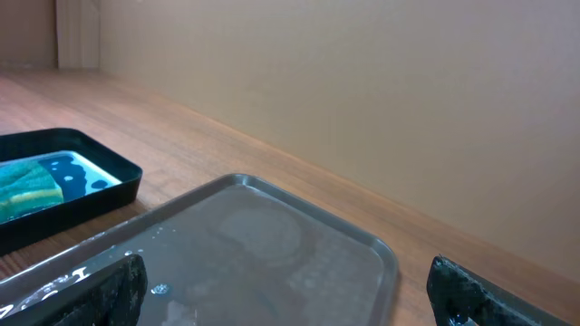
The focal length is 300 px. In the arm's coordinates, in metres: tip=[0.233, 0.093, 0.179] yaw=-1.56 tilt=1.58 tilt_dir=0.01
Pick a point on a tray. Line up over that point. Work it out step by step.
Tray: pixel (258, 262)
Going straight down, the gripper lands: below the image
Error right in the image ~ 0.012 m
Error up in the image ~ 0.205 m
Image right, in the arm's axes = (cos(yaw), sin(yaw)) = (cos(-1.56), sin(-1.56)) = (0.011, -1.000)
Image up, in the arm's axes = (-sin(yaw), cos(yaw)) = (1.000, 0.011)
Move = error right * image right + error up * image up = 0.012 * (0.011, -1.000) + 0.205 * (1.000, 0.011) = (0.205, -0.010) m
New position = tip + move = (0.233, 0.093) + (0.205, -0.010) = (0.438, 0.083) m
Distance to move = sqrt(0.205**2 + (-0.010)**2) = 0.205 m
Lined up to begin with (within 0.02 m)? 0.205 >= 0.02, so no
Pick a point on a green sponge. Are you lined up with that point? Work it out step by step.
Green sponge: pixel (31, 191)
Going straight down, the gripper lands: below the image
Error right in the image ~ -0.260 m
Error up in the image ~ 0.215 m
Image right, in the arm's axes = (cos(yaw), sin(yaw)) = (cos(-1.56), sin(-1.56)) = (0.011, -1.000)
Image up, in the arm's axes = (-sin(yaw), cos(yaw)) = (1.000, 0.011)
Move = error right * image right + error up * image up = -0.260 * (0.011, -1.000) + 0.215 * (1.000, 0.011) = (0.212, 0.262) m
New position = tip + move = (0.233, 0.093) + (0.212, 0.262) = (0.445, 0.355) m
Distance to move = sqrt(0.212**2 + 0.262**2) = 0.337 m
Lined up (within 0.02 m)? 0.337 >= 0.02, so no
